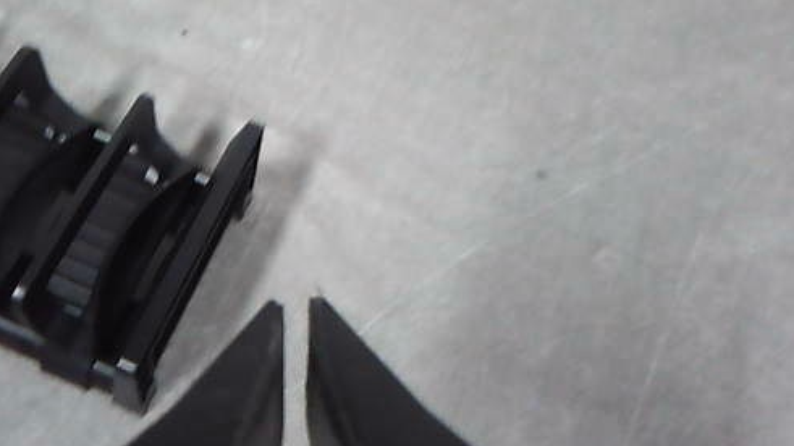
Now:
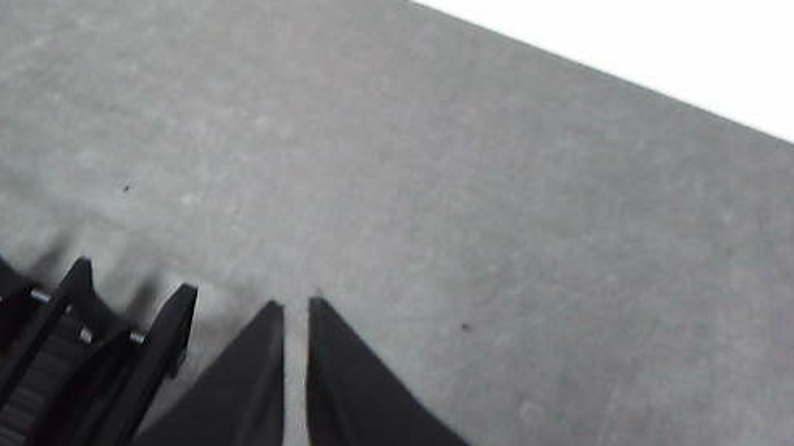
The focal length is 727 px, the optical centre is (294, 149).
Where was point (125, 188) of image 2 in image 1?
[183, 32]
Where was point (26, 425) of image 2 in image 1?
[97, 259]
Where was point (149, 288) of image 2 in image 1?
[213, 132]
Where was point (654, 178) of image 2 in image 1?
[754, 20]
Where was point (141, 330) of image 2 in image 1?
[206, 172]
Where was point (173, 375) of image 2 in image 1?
[239, 217]
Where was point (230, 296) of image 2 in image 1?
[294, 141]
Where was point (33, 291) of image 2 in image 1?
[96, 133]
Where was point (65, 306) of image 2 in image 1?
[129, 146]
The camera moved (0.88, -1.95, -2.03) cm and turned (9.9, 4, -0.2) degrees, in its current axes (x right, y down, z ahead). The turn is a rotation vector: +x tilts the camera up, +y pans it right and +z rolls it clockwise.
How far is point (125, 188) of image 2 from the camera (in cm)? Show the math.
Match in image 1: (183, 32)
Lens distortion: small
Without the rotation = (183, 32) rotated by (-9.9, -4, 0.2) degrees = (132, 157)
Shift in y = 157 - 188 = -31 px
Pixels from centre = 157 - 149 = 8 px
Depth = (focal length * move down - pixels from centre * move ahead) / shift = (727 * (-1.95) - 8 * (-2.03)) / (-31) = (-1417.65 - (-16.24)) / (-31) = -1401.41 / (-31) = 45.2 cm
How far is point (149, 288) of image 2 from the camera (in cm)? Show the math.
Match in image 1: (213, 132)
Lens distortion: small
Without the rotation = (213, 132) rotated by (-9.9, -4, 0.2) degrees = (160, 259)
Shift in y = 259 - 288 = -29 px
Pixels from centre = 259 - 149 = 110 px
Depth = (focal length * move down - pixels from centre * move ahead) / shift = (727 * (-1.95) - 110 * (-2.03)) / (-29) = (-1417.65 - (-223.3)) / (-29) = -1194.35 / (-29) = 41.2 cm
